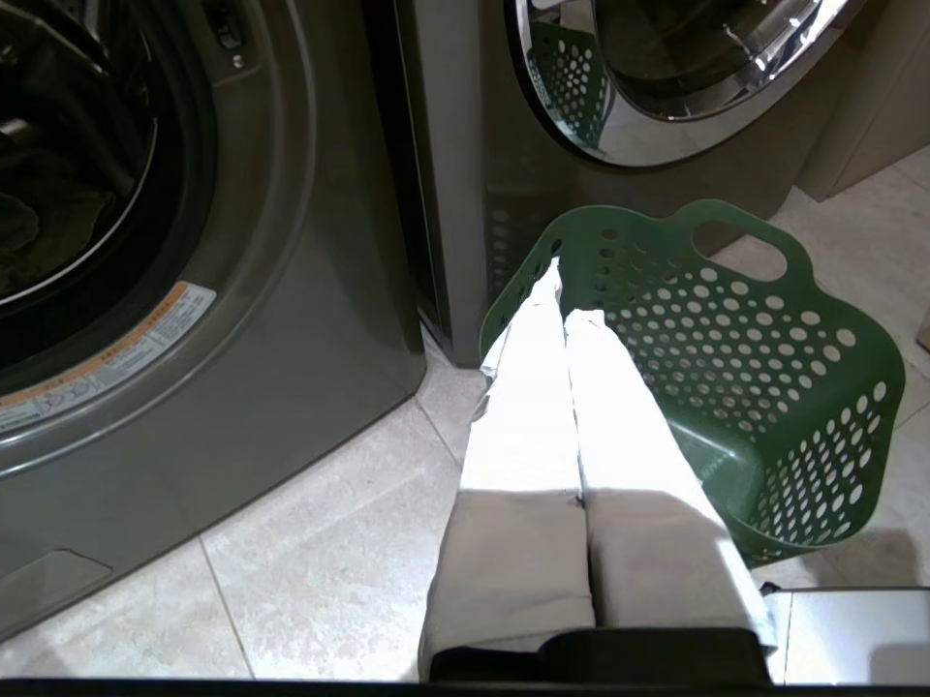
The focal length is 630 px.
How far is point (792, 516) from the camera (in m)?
0.672
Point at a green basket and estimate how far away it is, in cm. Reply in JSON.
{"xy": [768, 361], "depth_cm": 73.2}
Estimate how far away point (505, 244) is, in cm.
71.9
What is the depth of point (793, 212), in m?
1.095
